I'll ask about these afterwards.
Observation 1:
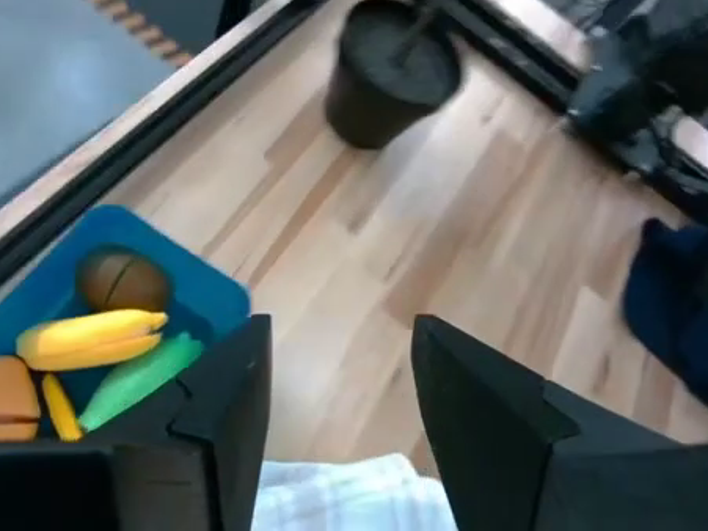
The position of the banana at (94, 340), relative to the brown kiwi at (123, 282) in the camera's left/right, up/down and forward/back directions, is 0.9 centimeters left, 3.5 centimeters down and 2.4 centimeters back.
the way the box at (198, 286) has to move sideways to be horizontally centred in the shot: right.
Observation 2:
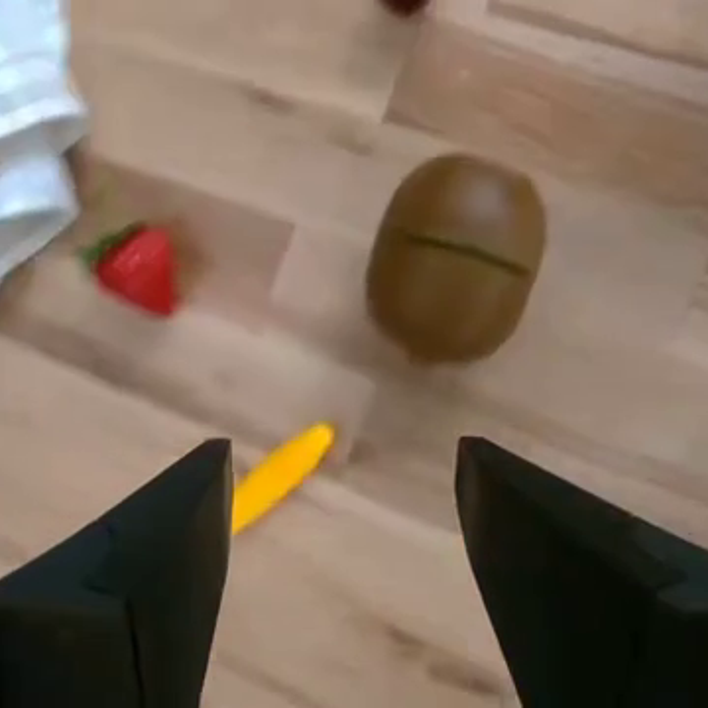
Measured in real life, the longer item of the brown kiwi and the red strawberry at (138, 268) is the brown kiwi.
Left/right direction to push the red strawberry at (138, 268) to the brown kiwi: right.
